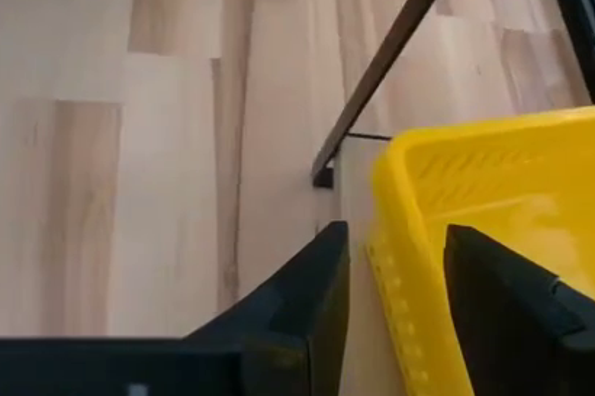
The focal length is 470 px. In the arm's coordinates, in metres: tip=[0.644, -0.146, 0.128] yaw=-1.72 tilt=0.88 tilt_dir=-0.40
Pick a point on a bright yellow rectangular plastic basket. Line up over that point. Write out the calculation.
Bright yellow rectangular plastic basket: at (594, 228)
Spot straight below the gripper: (305, 317)
Error right in the picture ~ 0.126 m
Error up in the picture ~ 0.038 m
Picture right, in the arm's axes = (cos(yaw), sin(yaw)) = (cos(-1.72), sin(-1.72)) = (-0.149, -0.989)
Picture up, in the arm's axes = (-sin(yaw), cos(yaw)) = (0.989, -0.149)
Move = error right * picture right + error up * picture up = 0.126 * (-0.149, -0.989) + 0.038 * (0.989, -0.149) = (0.019, -0.130) m
Target = tip + move = (0.644, -0.146) + (0.019, -0.130) = (0.663, -0.276) m
Distance to move = sqrt(0.019**2 + (-0.130)**2) = 0.131 m
Already lined up (within 0.02 m)? 0.131 >= 0.02, so no
